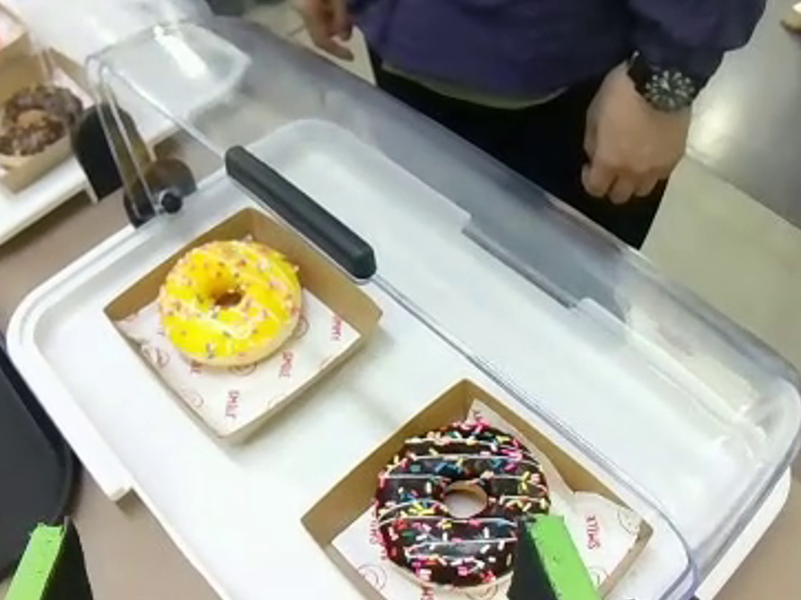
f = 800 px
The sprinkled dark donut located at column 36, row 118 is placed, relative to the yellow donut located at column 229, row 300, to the left in this shot.
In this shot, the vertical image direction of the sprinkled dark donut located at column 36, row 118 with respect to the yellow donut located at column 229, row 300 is up.
